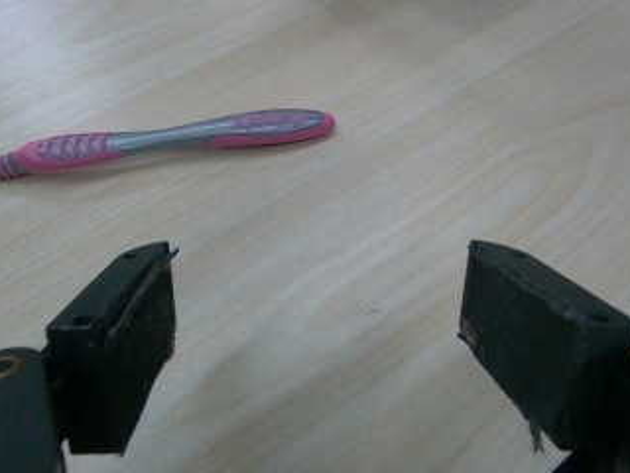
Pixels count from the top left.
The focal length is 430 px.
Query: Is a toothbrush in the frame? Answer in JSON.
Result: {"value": true}
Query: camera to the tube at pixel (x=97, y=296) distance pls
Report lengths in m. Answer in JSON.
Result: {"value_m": null}
